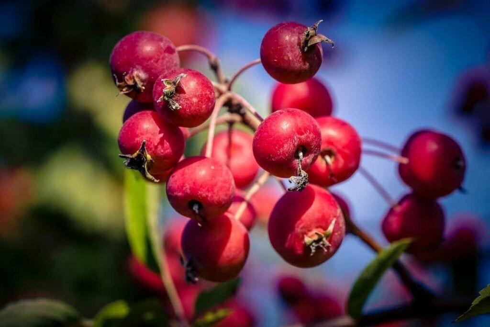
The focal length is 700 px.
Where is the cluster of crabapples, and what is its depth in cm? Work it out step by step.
Location: (271, 151)
Edges: (127, 109), (443, 215)
Size in pixels = √((443 − 127)² + (215 − 109)²) = 333 px
Real size ≈ 8.3 cm
Distance = focal length × real size / size in pixels = 700 × 8.3 / 333 = 17.4 cm
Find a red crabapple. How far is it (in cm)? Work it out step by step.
Location: (306, 227)
Edges: (294, 265), (319, 187)
Size in pixels = √((319 − 294)² + (265 − 187)²) = 82 px
Real size ≈ 2.0 cm
Distance = focal length × real size / size in pixels = 700 × 2.0 / 82 = 17.1 cm
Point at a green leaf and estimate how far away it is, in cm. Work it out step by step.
Location: (139, 215)
Edges: (134, 170), (147, 266)
Size in pixels = √((147 − 134)² + (266 − 170)²) = 97 px
Real size ≈ 3.2 cm
Distance = focal length × real size / size in pixels = 700 × 3.2 / 97 = 23.1 cm
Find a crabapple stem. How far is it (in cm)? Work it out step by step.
Location: (396, 264)
Edges: (344, 217), (432, 296)
Size in pixels = √((432 − 344)² + (296 − 217)²) = 118 px
Real size ≈ 3.4 cm
Distance = focal length × real size / size in pixels = 700 × 3.4 / 118 = 20.2 cm
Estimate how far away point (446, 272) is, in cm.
28.3
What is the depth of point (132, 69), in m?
0.17
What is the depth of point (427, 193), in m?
0.20
